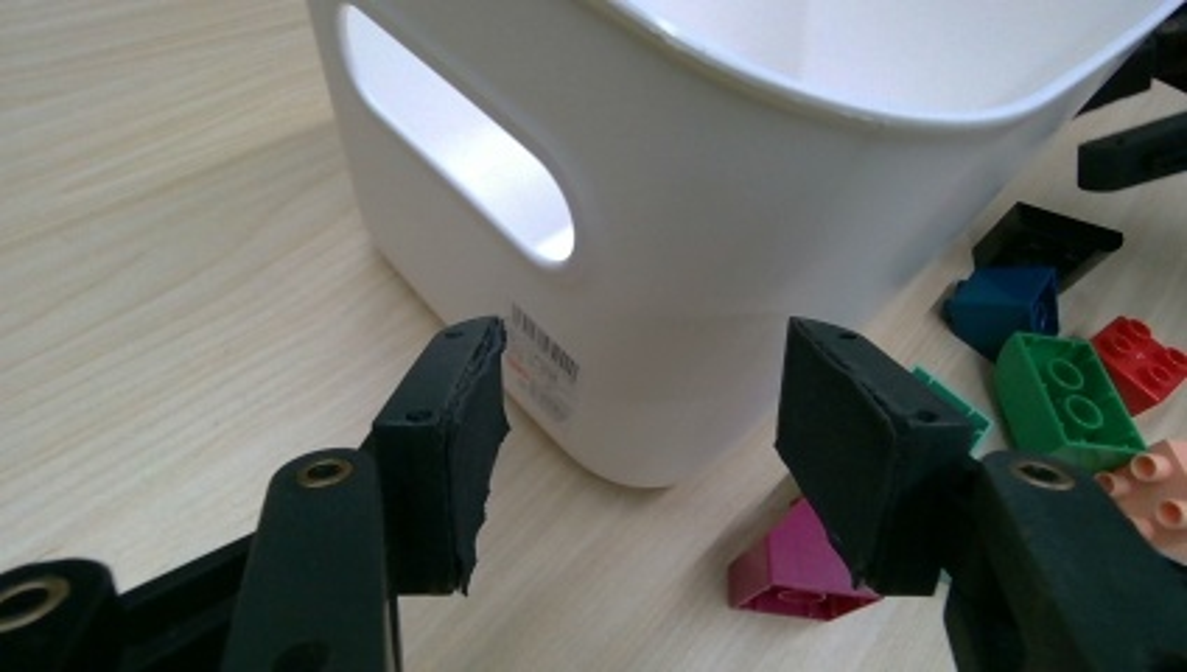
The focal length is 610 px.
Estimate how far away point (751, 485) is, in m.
0.20
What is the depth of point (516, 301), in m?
0.15
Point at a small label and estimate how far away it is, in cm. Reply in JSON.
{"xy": [541, 368], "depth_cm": 16.0}
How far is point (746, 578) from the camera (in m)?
0.17
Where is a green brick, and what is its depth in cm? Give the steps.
Location: (1070, 424)
Edge pixels: (1020, 334), (1094, 469)
Size in pixels = √((1094 - 1020)² + (469 - 334)²) = 154 px
Real size ≈ 5.3 cm
Distance from the camera = focal length × real size / size in pixels = 610 × 5.3 / 154 = 21.0 cm
